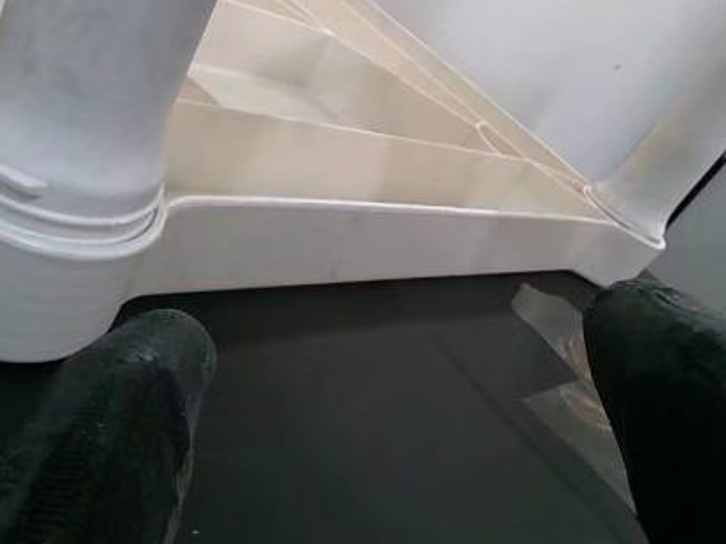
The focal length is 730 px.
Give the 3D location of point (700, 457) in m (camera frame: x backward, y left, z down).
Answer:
(-0.073, -0.033, 0.018)

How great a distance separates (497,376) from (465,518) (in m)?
0.10

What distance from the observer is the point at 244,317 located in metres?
0.29

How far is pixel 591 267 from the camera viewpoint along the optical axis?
0.53 meters

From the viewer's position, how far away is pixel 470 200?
0.47 meters

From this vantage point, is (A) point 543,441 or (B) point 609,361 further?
(A) point 543,441

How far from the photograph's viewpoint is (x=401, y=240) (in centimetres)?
34.4

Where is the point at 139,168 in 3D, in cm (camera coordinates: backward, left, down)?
(-19.8, 6.2, -2.9)

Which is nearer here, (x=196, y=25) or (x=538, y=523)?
(x=196, y=25)

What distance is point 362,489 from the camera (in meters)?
0.25

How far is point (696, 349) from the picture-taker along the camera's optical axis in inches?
3.02

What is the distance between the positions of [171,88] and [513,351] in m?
0.25

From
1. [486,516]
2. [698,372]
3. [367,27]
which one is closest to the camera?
[698,372]

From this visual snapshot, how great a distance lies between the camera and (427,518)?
0.26 meters

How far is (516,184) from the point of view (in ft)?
1.66

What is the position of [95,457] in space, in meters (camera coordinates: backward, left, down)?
(-0.066, 0.024, 0.017)

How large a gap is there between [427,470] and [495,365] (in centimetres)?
10.3

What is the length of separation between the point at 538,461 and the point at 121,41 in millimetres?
245

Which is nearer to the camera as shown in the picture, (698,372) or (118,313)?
(698,372)

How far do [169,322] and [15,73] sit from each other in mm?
118

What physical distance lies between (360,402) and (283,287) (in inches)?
2.57

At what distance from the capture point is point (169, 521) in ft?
0.28

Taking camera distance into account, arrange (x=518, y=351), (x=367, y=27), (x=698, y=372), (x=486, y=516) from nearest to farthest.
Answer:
(x=698, y=372) → (x=486, y=516) → (x=518, y=351) → (x=367, y=27)
